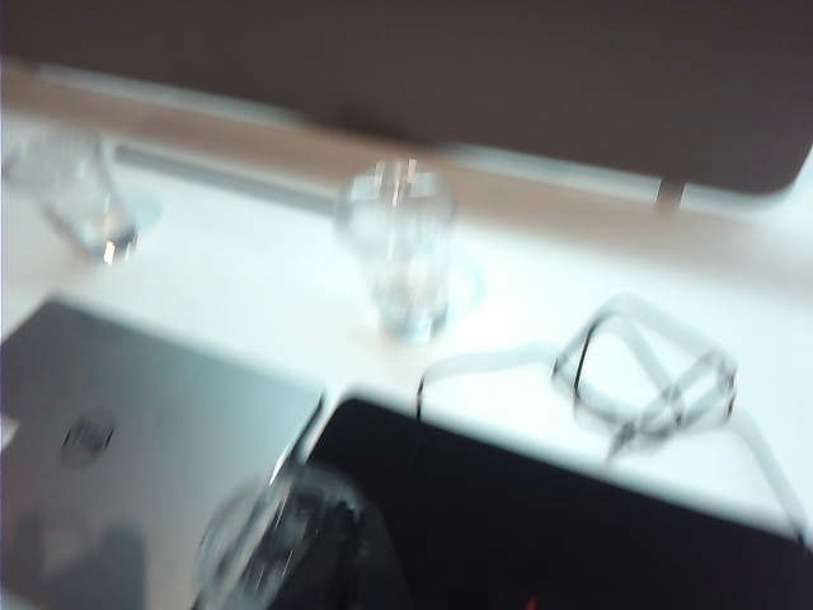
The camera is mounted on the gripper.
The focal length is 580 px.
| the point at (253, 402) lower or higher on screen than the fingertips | higher |
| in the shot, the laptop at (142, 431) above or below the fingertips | above |
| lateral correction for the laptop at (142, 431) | left |
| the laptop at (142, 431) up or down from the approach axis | down |
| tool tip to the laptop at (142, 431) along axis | 0.284 m |
